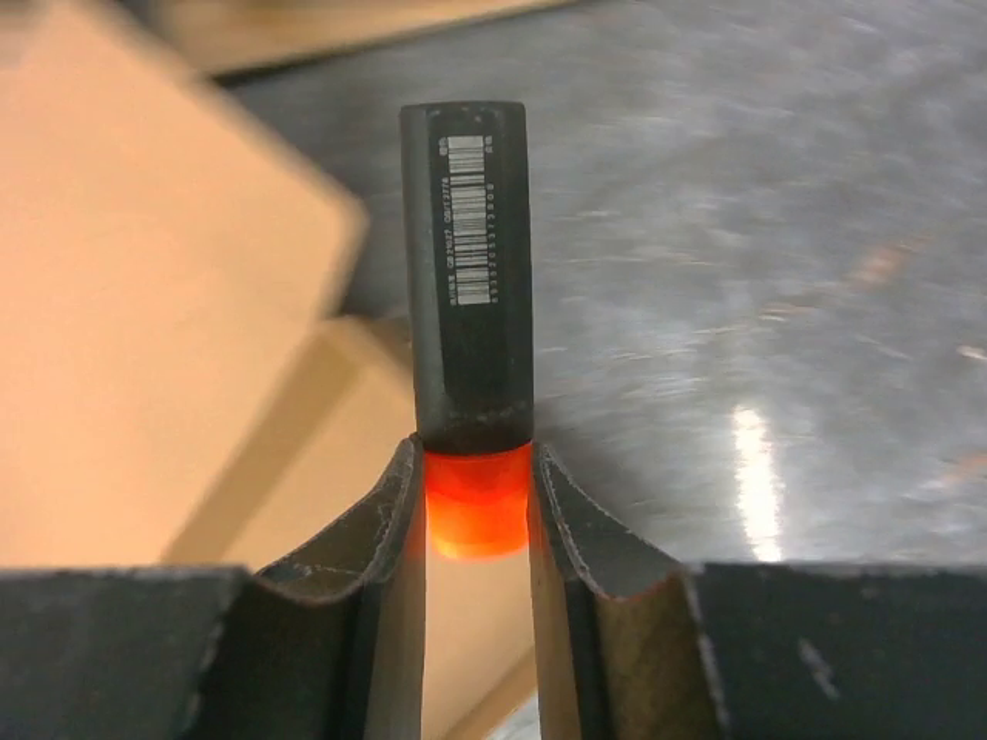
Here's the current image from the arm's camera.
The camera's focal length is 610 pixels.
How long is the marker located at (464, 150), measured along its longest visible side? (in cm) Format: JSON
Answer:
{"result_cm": 9.6}
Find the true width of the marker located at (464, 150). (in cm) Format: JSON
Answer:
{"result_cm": 2.6}
